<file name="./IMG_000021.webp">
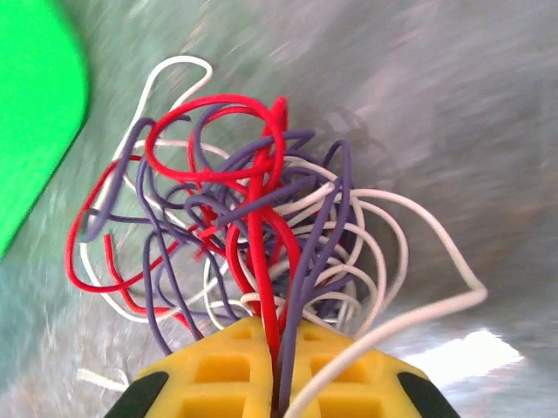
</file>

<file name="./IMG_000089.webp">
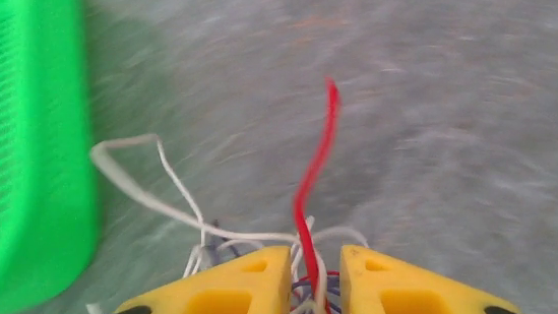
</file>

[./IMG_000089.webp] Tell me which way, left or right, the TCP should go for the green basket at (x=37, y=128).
Left.
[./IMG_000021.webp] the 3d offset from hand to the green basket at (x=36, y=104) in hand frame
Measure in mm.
The move is 90 mm to the left, 52 mm up and 57 mm forward.
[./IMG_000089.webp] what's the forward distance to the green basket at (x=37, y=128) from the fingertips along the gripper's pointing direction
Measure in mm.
Approximately 108 mm.
